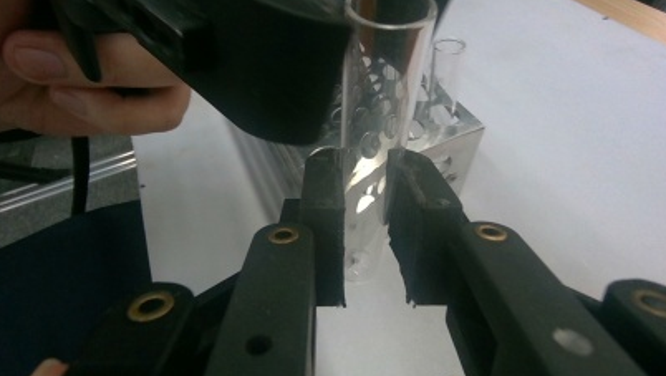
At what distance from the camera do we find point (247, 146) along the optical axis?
0.299 m

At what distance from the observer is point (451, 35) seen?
378 millimetres

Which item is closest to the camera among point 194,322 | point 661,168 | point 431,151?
point 194,322

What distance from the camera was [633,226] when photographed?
0.746ft

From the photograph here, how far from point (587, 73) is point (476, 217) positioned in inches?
8.10

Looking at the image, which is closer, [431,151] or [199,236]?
[431,151]

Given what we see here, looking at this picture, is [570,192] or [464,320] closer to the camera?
[464,320]

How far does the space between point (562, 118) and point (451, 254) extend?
28.2 cm

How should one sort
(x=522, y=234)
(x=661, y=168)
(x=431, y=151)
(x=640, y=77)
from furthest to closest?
(x=640, y=77) > (x=661, y=168) > (x=522, y=234) > (x=431, y=151)

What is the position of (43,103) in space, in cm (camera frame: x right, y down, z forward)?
(-11.6, -3.4, 14.6)

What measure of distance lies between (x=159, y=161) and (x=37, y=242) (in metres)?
0.132

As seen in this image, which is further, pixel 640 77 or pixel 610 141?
pixel 640 77

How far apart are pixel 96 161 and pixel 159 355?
1.401 metres

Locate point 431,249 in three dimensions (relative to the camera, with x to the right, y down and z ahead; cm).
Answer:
(2.1, 1.3, 7.7)

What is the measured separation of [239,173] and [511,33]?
12.43 inches

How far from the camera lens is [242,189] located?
0.889ft

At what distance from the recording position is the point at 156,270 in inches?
9.28

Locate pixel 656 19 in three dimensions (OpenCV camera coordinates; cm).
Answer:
(37.7, -19.7, 40.8)

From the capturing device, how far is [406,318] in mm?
203

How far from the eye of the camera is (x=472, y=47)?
0.363 meters

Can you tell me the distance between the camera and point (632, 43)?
34.9 cm

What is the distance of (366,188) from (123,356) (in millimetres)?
58

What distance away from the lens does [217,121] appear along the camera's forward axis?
0.321 m
